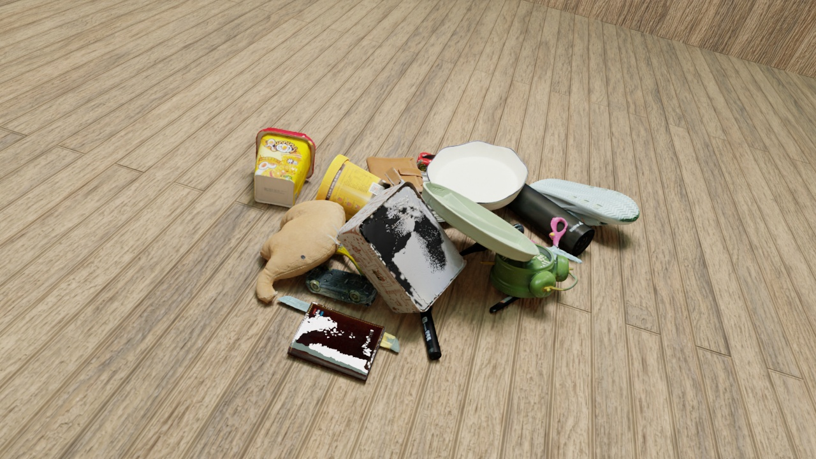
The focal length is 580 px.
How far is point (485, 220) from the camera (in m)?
0.986
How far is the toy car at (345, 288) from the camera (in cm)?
95.3
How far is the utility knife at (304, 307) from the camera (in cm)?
90.8
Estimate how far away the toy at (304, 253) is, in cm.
97.4
